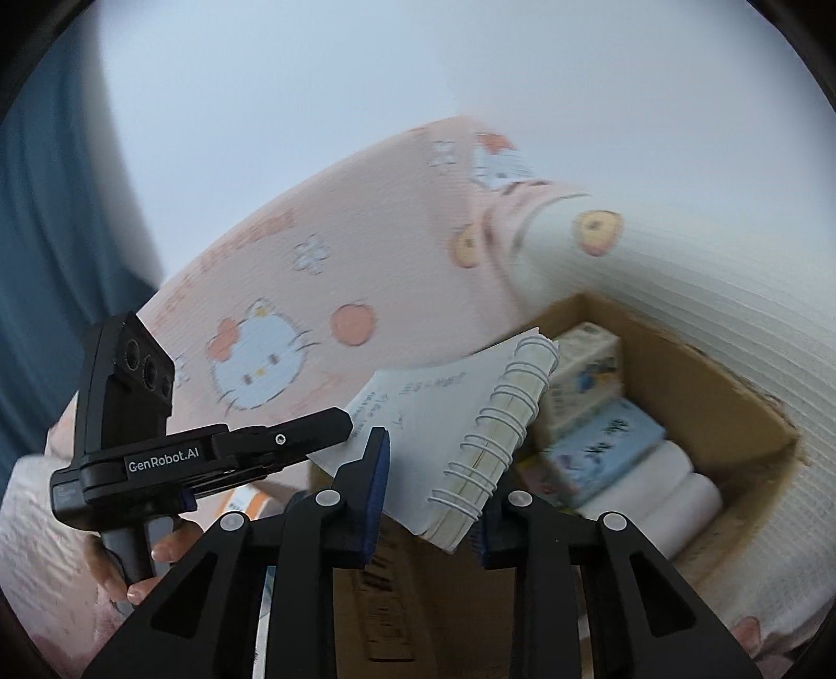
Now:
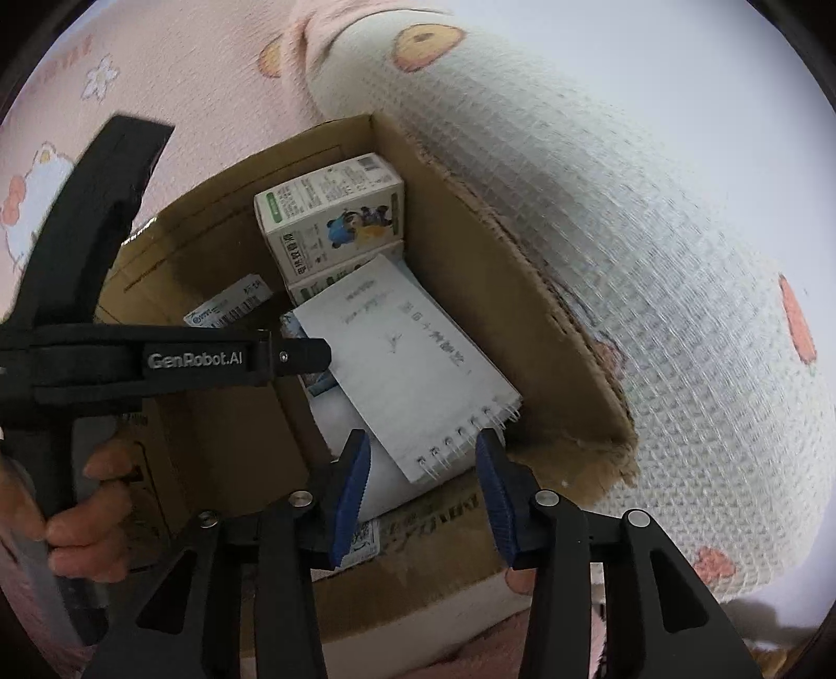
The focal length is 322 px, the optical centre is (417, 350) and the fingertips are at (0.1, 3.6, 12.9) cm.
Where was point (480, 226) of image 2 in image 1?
[682, 351]
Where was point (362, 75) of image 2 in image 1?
[559, 262]
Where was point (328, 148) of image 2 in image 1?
[559, 322]
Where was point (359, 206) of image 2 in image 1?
[595, 359]
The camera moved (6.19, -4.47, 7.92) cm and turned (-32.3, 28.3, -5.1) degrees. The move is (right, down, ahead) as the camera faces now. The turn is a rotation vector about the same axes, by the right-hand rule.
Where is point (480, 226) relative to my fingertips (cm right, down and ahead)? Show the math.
In image 1: (682, 351)
Lens distortion: too large to triangulate
Depth by eye ≈ 13.3 cm
Right of the camera ≈ 2.8 cm
Down from the camera ≈ -5.4 cm
From the fingertips = (right, down, depth) - fingertips = (2.8, -5.4, 13.3) - (0.1, 3.6, 12.9) = (2.7, -9.0, 0.4) cm
If I closed now, would that point be between the fingertips? no
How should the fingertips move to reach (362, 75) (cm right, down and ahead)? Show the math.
In image 1: (559, 262)
Lens distortion: too large to triangulate
Depth by eye ≈ 17.5 cm
Right of the camera ≈ -4.2 cm
Down from the camera ≈ -20.8 cm
From the fingertips = (right, down, depth) - fingertips = (-4.2, -20.8, 17.5) - (0.1, 3.6, 12.9) = (-4.3, -24.4, 4.6) cm
If I closed now, would that point be between the fingertips? no
